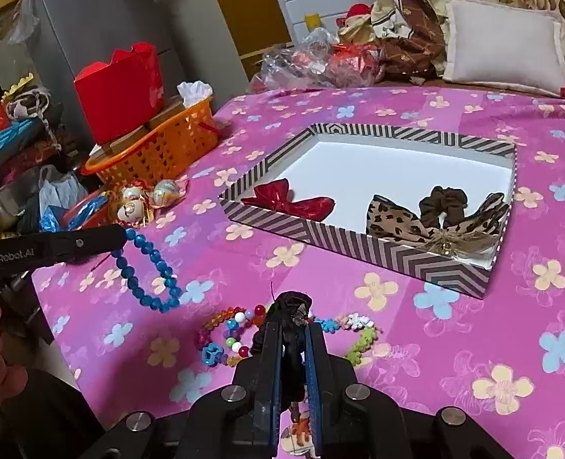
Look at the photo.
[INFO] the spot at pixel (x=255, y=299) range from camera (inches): 11.4
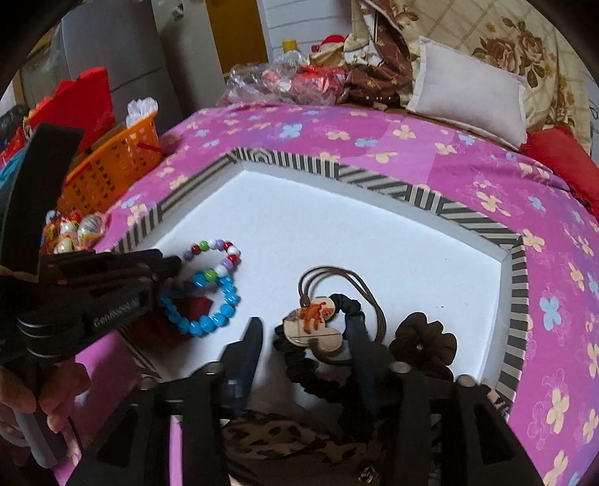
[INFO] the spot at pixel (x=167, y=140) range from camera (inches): 18.1
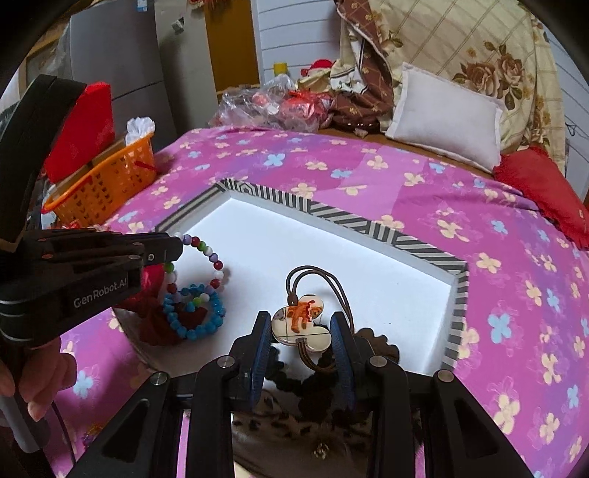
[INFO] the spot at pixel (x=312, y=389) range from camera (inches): 5.3
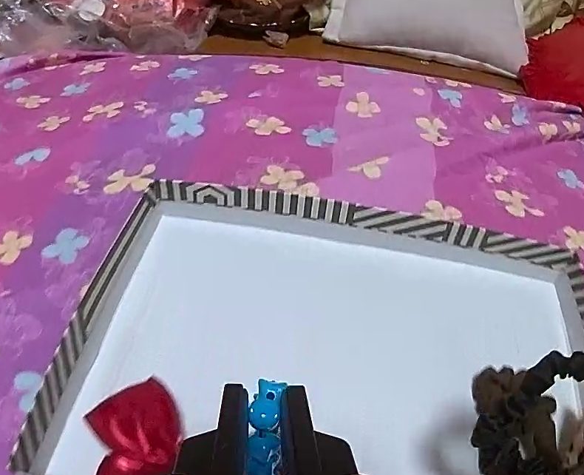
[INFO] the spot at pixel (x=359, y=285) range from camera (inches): 12.1
